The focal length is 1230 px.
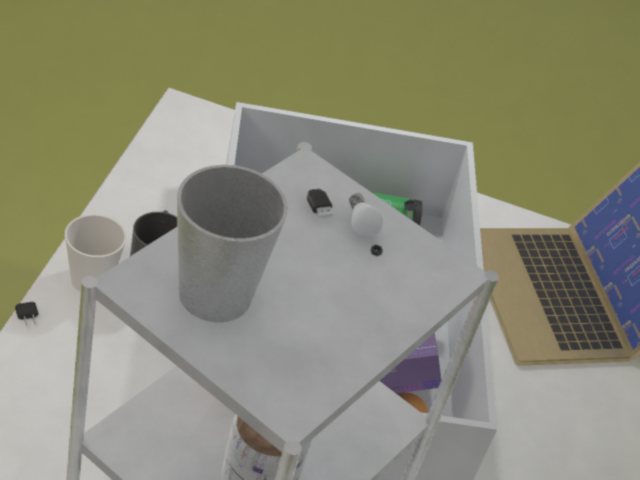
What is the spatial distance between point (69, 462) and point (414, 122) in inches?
90.97

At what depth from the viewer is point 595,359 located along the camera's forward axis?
1.98 meters

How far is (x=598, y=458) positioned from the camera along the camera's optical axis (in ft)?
6.06

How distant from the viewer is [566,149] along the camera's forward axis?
341.3 cm

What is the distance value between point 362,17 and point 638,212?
5.830ft

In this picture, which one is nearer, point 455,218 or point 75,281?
point 75,281

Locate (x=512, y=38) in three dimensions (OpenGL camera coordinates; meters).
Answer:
(0.589, 0.617, -3.765)

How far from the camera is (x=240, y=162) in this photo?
2096 millimetres

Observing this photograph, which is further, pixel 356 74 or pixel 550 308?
pixel 356 74

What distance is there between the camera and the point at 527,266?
2.10m

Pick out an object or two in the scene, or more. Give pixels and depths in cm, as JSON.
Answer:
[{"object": "cup", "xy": [220, 261], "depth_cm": 94.4}, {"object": "charger", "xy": [27, 311], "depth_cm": 182.2}]

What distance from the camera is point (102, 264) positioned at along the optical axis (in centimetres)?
183.2

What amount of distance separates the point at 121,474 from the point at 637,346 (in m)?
1.10

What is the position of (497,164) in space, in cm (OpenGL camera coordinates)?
(47.7, 20.3, -330.7)

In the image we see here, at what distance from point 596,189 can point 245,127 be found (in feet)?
5.04

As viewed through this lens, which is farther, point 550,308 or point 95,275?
point 550,308

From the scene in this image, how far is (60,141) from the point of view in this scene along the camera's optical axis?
3044 millimetres

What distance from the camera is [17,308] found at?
182.5 centimetres
